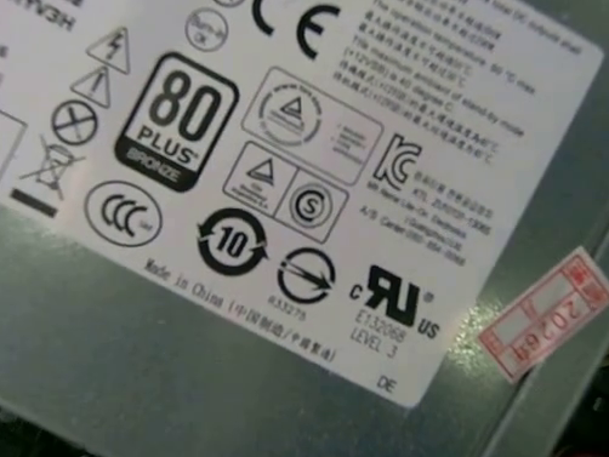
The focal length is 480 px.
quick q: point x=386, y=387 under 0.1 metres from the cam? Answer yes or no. yes
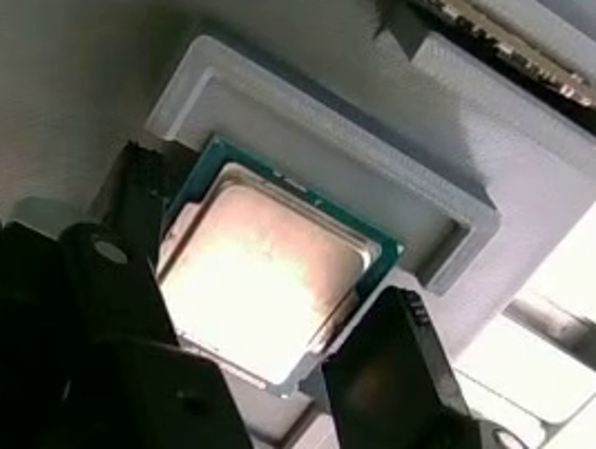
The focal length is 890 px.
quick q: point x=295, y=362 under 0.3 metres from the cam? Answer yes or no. yes
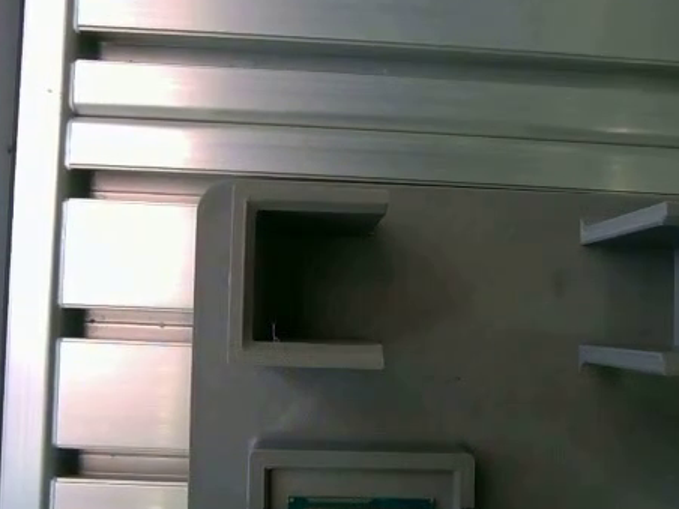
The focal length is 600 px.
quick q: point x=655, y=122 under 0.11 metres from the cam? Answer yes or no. no
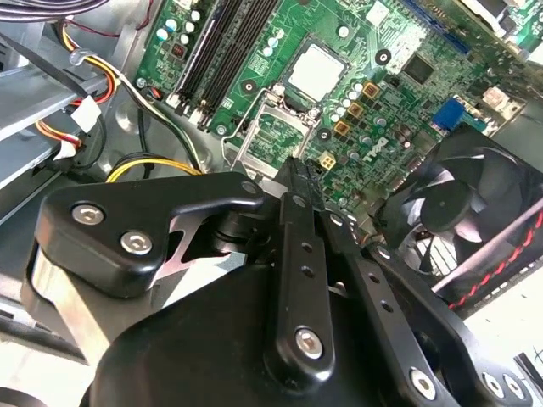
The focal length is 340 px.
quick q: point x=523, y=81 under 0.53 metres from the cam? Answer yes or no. yes
